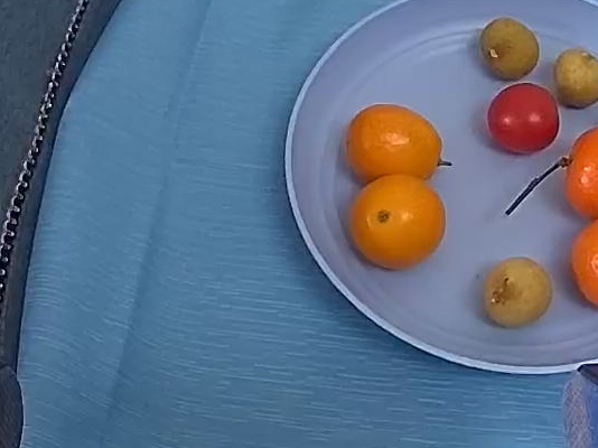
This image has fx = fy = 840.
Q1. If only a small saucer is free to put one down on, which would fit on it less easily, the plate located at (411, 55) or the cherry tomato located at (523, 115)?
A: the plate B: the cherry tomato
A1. A: the plate

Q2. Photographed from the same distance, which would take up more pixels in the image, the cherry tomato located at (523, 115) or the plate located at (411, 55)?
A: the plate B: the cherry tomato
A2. A: the plate

